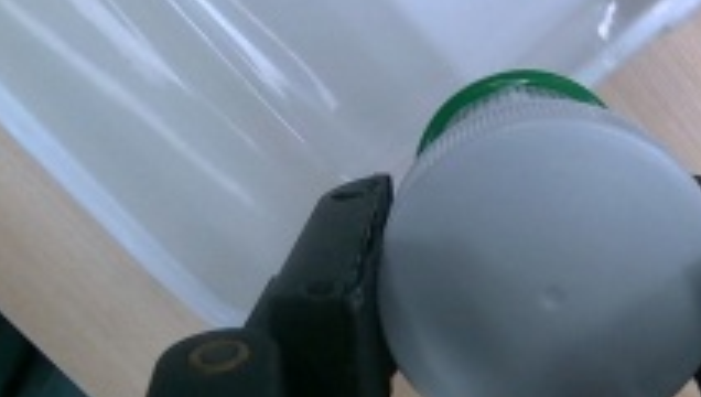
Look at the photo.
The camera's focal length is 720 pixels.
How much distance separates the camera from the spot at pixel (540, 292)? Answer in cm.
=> It's roughly 8.1 cm from the lens.
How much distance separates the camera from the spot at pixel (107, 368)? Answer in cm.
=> It's roughly 33.3 cm from the lens.
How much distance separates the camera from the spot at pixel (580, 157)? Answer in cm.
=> It's roughly 7.8 cm from the lens.
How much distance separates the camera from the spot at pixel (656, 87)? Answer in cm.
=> It's roughly 26.6 cm from the lens.
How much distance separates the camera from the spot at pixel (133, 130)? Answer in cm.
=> It's roughly 30.4 cm from the lens.
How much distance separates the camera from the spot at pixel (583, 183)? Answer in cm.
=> It's roughly 7.9 cm from the lens.
